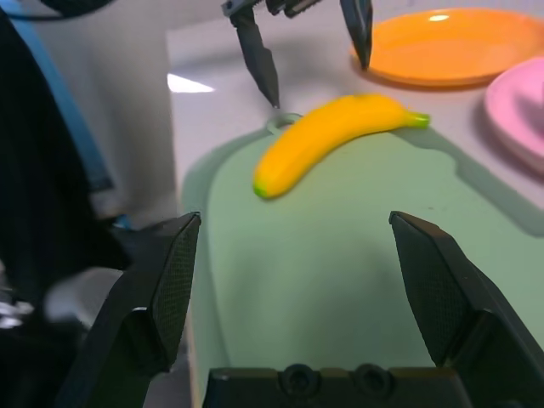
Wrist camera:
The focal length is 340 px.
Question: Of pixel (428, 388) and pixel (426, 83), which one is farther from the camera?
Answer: Pixel (426, 83)

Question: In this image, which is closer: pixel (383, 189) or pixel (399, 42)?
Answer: Pixel (383, 189)

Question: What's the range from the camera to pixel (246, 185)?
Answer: 266 mm

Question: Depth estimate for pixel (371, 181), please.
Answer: 246 mm

